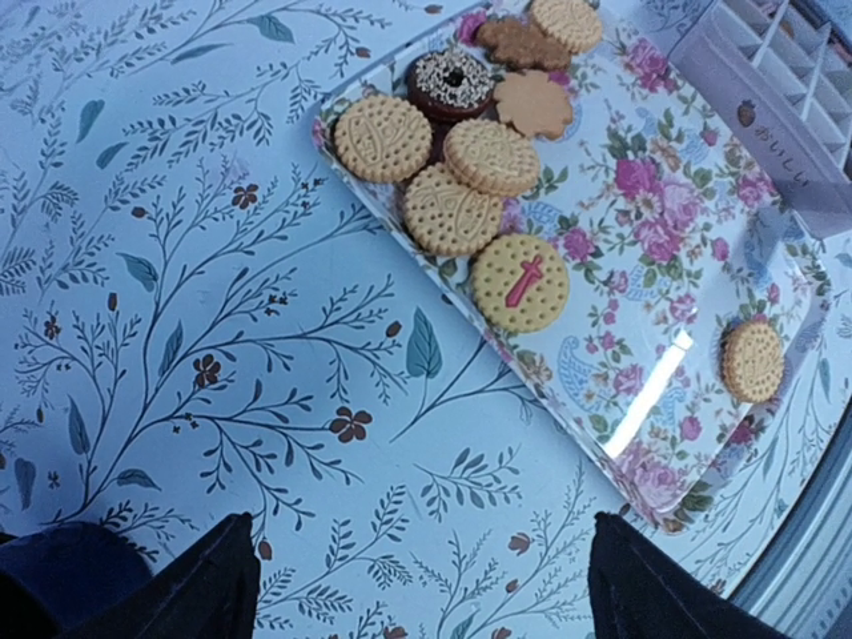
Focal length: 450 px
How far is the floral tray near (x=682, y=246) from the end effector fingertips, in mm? 219 mm.
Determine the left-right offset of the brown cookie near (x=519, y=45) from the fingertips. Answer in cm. Right by 5.4 cm.
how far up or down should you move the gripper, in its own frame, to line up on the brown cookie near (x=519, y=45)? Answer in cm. Up by 12.8 cm.
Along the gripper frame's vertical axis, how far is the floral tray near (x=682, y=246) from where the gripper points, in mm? Up by 23 mm.
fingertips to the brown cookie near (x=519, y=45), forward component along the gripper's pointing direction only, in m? 0.205 m.
